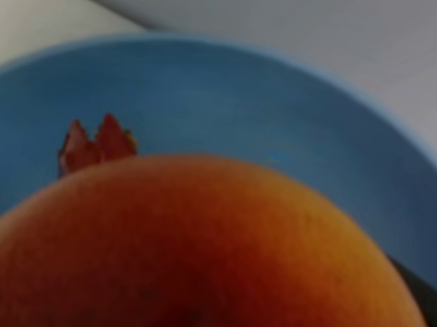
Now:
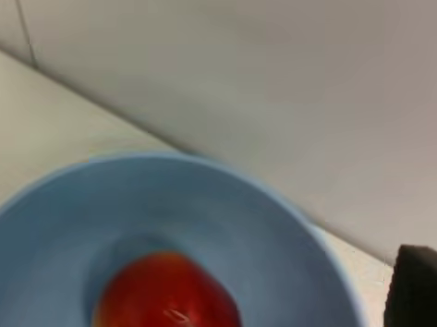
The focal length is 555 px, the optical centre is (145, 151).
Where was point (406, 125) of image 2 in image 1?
out of view
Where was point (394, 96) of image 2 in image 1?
out of view
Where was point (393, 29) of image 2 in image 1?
out of view
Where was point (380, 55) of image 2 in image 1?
out of view
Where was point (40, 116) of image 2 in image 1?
out of view
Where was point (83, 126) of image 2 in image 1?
[55, 25]
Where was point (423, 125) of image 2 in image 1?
out of view
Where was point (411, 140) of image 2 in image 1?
out of view
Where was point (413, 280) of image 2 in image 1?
on the gripper
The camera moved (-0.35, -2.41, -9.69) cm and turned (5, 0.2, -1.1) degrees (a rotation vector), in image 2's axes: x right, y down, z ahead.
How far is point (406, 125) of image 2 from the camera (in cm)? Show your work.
Match in image 1: out of view, so can't triangulate
Depth by eye ≈ 24.9 cm
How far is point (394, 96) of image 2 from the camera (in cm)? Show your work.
Match in image 1: out of view, so can't triangulate
Depth by eye ≈ 24.0 cm
